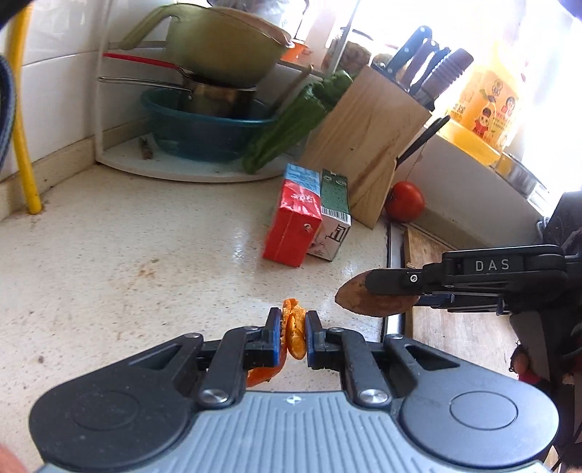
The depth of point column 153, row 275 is 217 millimeters.
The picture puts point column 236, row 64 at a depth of 283 millimeters.
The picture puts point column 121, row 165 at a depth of 301 millimeters.
